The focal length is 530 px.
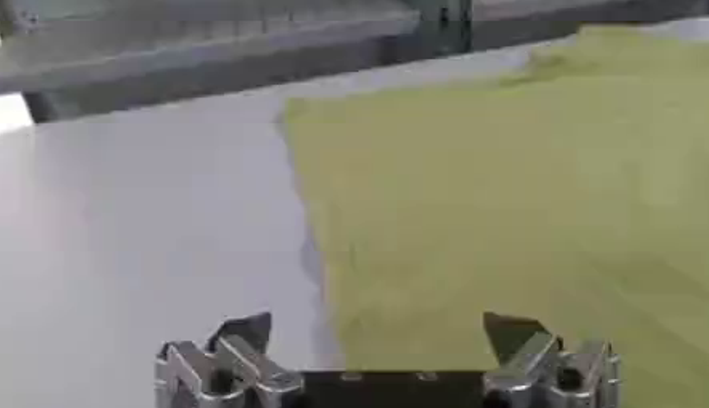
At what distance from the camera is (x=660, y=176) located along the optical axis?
0.363 m

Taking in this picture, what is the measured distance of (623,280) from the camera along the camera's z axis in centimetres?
28.5

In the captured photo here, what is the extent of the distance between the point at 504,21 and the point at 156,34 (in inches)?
36.04

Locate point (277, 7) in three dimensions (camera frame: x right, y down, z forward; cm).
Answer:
(-17.4, -44.6, 118.4)

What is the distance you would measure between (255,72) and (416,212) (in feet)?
3.666

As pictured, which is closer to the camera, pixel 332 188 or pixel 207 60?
pixel 332 188

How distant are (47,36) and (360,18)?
713 mm

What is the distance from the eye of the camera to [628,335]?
10.03 inches

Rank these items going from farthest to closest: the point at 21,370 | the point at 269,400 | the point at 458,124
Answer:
the point at 458,124 → the point at 21,370 → the point at 269,400

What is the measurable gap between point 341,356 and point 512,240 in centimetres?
12.8

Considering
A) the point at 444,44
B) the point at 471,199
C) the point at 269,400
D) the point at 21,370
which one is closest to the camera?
the point at 269,400

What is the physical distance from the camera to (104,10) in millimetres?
1257

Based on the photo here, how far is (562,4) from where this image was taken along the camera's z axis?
1082 millimetres

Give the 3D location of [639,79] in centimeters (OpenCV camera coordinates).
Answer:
(27.1, -11.9, 50.2)

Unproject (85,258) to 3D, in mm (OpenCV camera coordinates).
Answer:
(-179, 36, 349)

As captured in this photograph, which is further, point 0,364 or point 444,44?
point 444,44

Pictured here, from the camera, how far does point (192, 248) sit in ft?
1.143

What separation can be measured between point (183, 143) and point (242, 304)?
0.235 meters

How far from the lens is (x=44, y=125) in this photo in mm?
551

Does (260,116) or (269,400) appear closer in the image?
(269,400)

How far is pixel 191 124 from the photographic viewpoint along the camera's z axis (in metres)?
0.519

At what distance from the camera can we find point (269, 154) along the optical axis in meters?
0.450

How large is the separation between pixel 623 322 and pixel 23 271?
1.182ft
